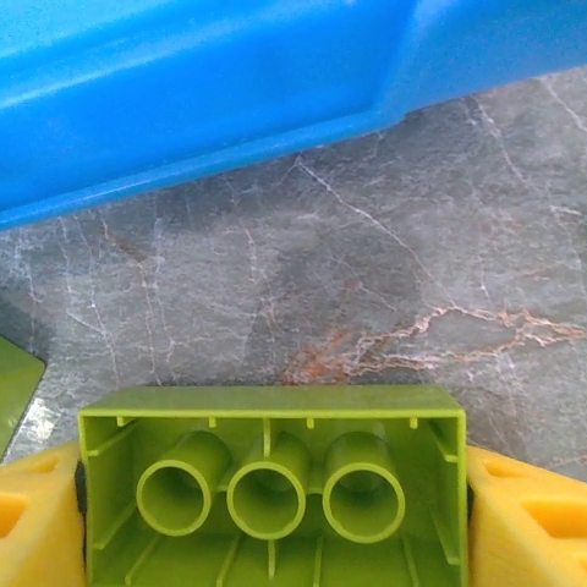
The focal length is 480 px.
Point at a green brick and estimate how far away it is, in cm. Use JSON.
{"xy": [221, 486], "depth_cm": 8.5}
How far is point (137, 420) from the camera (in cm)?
9.5
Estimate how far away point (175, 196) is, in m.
0.102
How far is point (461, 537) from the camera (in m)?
0.074
